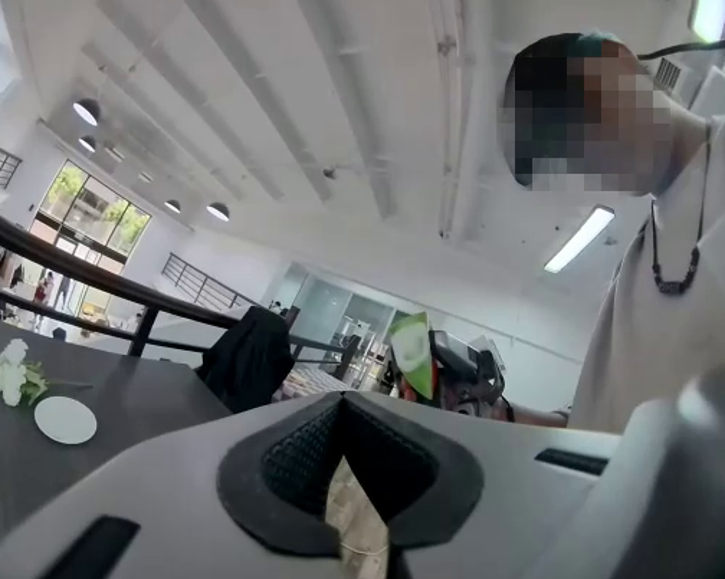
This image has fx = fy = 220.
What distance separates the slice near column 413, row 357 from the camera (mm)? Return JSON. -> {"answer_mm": 225}
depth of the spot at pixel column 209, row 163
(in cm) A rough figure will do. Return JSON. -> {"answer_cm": 376}
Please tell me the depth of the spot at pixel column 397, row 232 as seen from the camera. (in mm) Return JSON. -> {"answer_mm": 3833}
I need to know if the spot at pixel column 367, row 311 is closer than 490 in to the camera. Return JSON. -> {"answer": true}
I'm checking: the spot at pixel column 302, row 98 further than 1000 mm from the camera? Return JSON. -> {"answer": true}
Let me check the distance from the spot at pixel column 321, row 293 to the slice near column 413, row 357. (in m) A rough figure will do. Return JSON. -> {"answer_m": 5.39}
